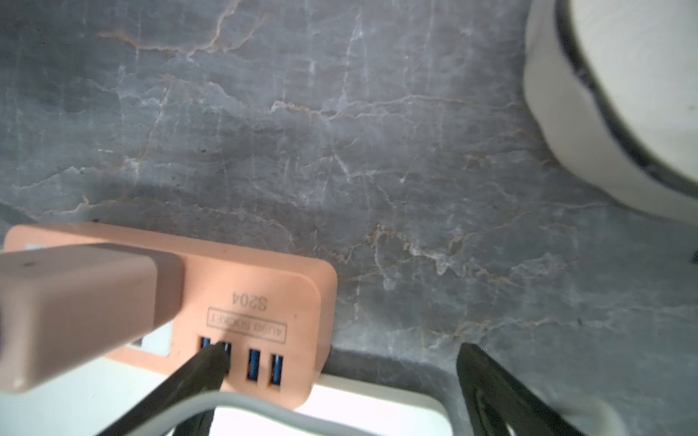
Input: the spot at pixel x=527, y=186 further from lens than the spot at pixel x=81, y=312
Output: Yes
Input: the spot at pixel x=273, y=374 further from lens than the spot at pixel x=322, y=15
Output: No
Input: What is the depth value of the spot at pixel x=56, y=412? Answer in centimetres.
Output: 13.4cm, roughly.
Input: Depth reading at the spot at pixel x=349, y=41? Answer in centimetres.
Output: Close to 12.0cm.
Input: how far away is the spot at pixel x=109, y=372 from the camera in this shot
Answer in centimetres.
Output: Around 12.8cm.
